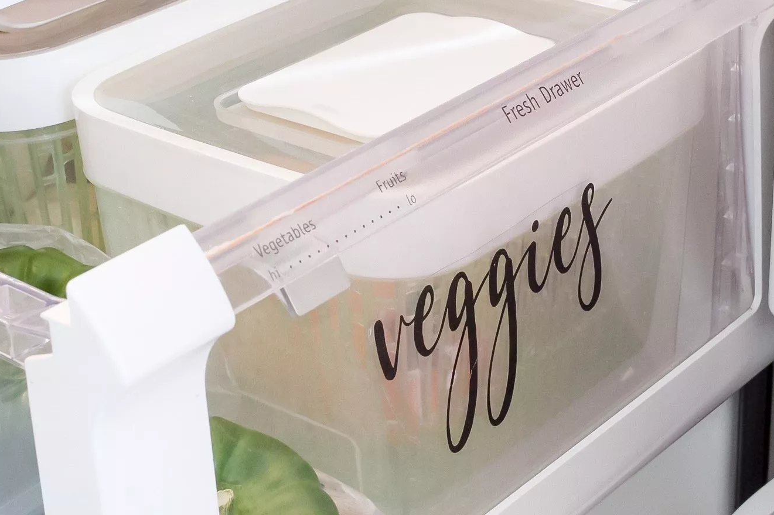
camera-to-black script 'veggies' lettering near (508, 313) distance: 30.7 inches
